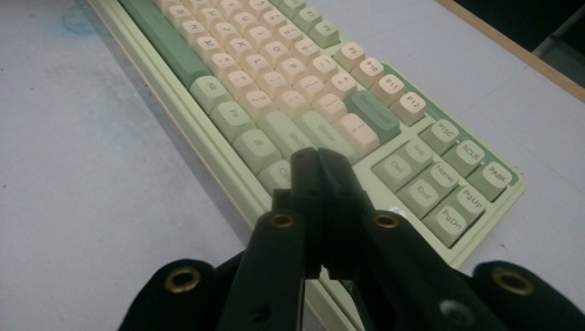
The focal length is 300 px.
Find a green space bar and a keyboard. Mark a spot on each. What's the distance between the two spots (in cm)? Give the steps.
Green space bar: pixel (184, 61), depth ≈ 18.1 cm
Keyboard: pixel (271, 87), depth ≈ 18.2 cm
Offset in the image plane ≈ 5.5 cm
Depth offset = 18.2 - 18.1 = 0.1 cm
Total distance = sqrt(offset in the image plane^2 + depth offset^2) = sqrt(5.5^2 + 0.1^2) = 5.5 cm
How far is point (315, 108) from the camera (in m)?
0.184
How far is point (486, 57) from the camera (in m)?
0.339
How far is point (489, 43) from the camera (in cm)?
36.3
